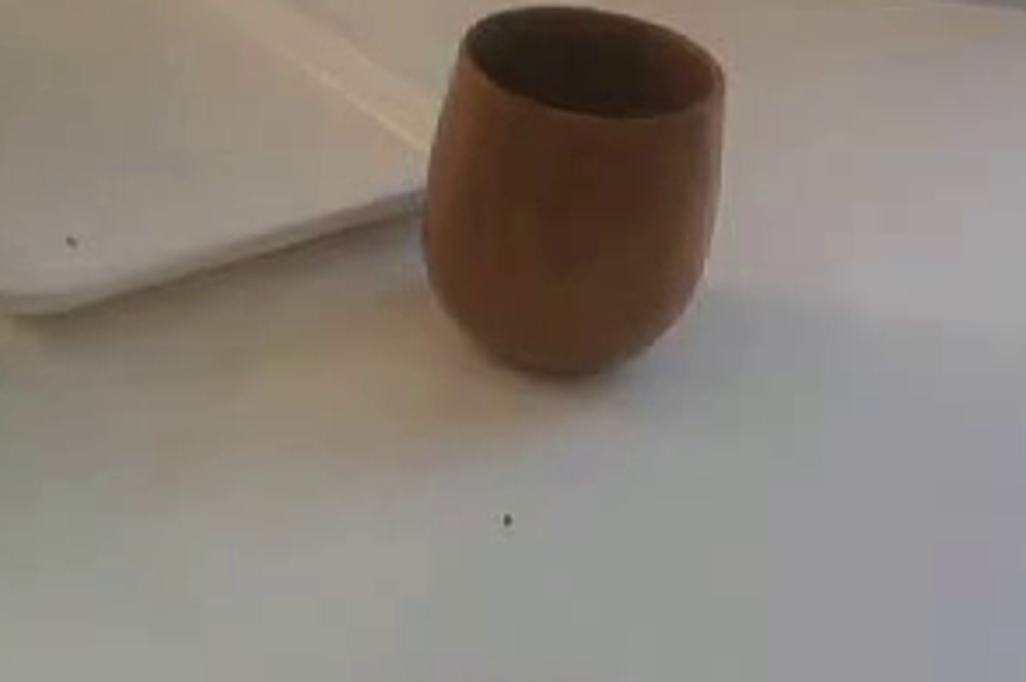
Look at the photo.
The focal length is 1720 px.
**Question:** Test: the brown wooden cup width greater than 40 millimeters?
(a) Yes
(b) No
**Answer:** a

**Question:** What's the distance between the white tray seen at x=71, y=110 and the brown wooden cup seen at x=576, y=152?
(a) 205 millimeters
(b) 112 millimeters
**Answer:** a

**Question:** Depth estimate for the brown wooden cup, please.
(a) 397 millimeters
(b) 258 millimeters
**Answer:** a

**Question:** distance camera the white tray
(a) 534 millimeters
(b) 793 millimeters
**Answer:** a

